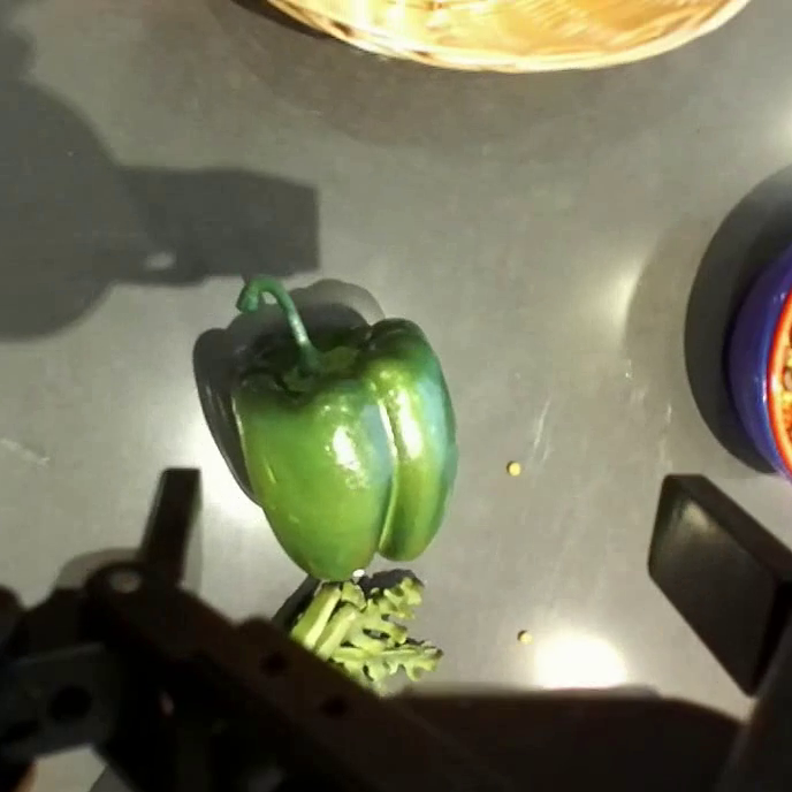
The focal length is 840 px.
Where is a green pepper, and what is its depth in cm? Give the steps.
Position in the image: (340, 398)
Endpoints: (241, 442), (448, 396)
Size in the image = √((448 - 241)² + (442 - 396)²) = 212 px
Physical size ≈ 7.1 cm
Depth = focal length × physical size / size in the image = 840 × 7.1 / 212 = 28.1 cm
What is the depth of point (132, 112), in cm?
31.3
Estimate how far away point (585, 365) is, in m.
0.369
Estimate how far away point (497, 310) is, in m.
0.356
